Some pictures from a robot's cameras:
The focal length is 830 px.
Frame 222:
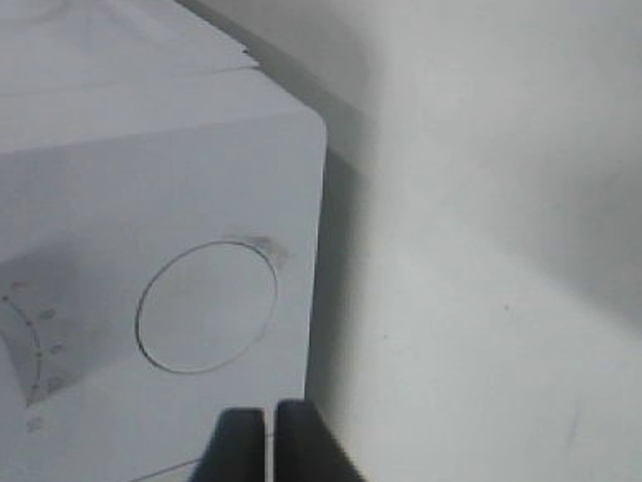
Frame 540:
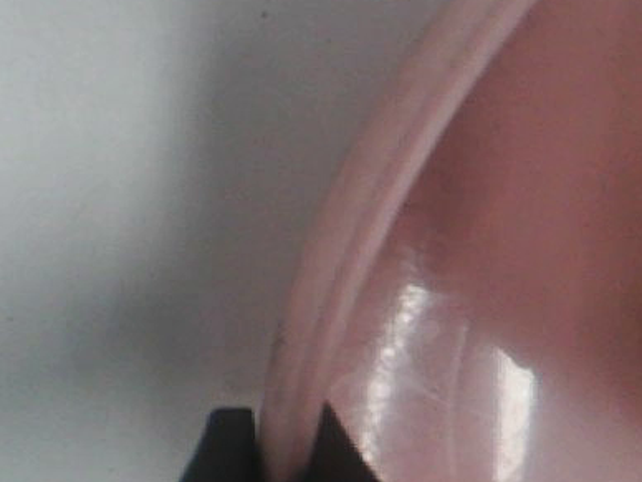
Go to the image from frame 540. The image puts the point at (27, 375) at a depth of 13.0 centimetres.
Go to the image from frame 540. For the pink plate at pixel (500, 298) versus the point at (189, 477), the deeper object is the pink plate at pixel (500, 298).
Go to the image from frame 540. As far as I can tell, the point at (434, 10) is 14.0 centimetres from the camera.
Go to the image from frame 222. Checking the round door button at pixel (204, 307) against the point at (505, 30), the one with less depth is the point at (505, 30).
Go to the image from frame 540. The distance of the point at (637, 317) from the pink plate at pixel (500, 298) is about 2.6 centimetres.
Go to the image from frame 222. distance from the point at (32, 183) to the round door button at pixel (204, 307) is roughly 5.1 centimetres
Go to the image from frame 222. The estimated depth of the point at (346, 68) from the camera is 20.6 centimetres.
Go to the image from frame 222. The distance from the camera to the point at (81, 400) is 18.2 centimetres.
